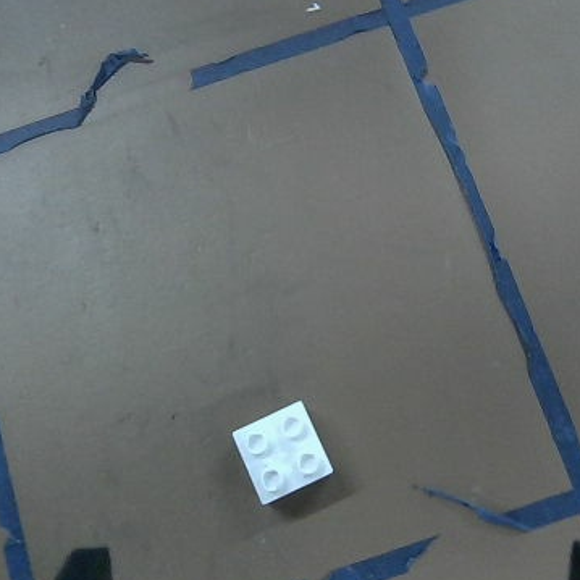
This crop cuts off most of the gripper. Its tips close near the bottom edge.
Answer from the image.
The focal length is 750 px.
Counting only the direction the gripper points, the block at 280,446 is ahead of the jaw tips by 5.6in.
